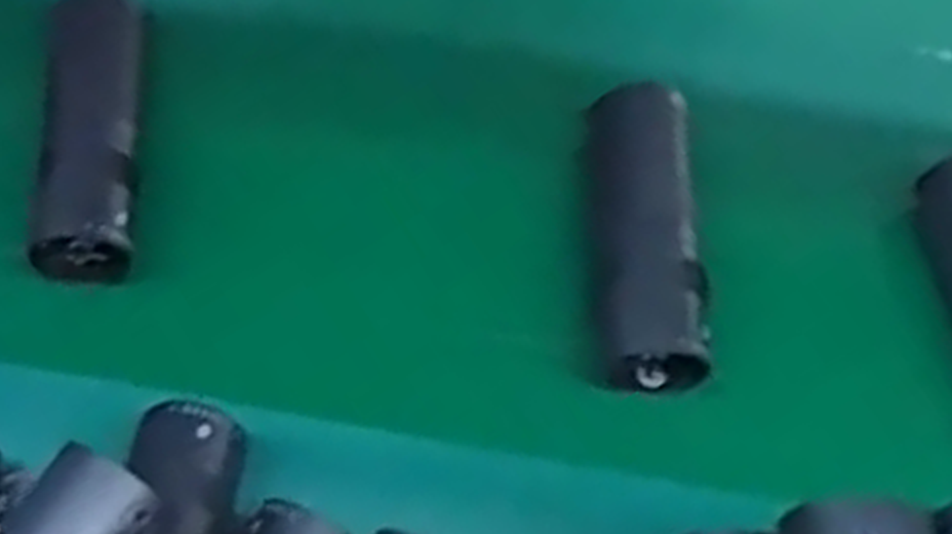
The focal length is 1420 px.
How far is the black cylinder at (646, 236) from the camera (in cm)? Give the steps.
Endpoints: (634, 82), (655, 393)
Actual size ≈ 16.5 cm
Apparent size = sqrt((655 - 634)^2 + (393 - 82)^2) = 312 px
Depth = focal length * actual size / apparent size = 1420 * 16.5 / 312 = 75.1 cm
